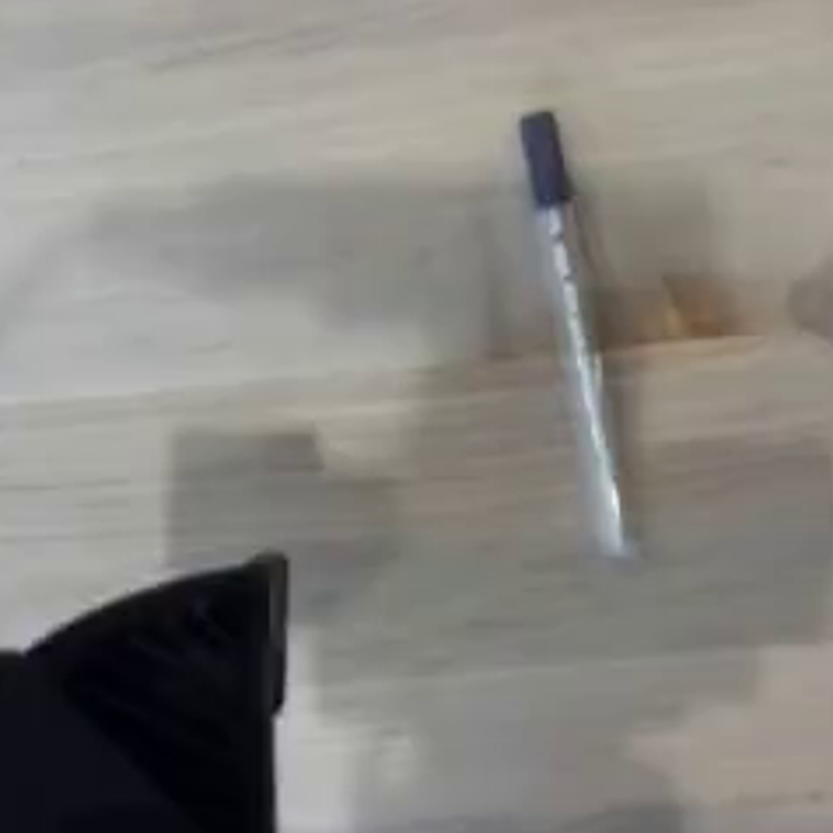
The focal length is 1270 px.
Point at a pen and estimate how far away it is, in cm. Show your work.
Location: (544, 134)
Edges: (539, 112), (619, 556)
Size in pixels = sqrt((619 - 539)^2 + (556 - 112)^2) = 451 px
Physical size ≈ 12.6 cm
Depth = focal length * physical size / size in pixels = 1270 * 12.6 / 451 = 35.5 cm
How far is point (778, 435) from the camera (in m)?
0.363
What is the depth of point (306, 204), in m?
0.360
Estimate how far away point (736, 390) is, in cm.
36.2
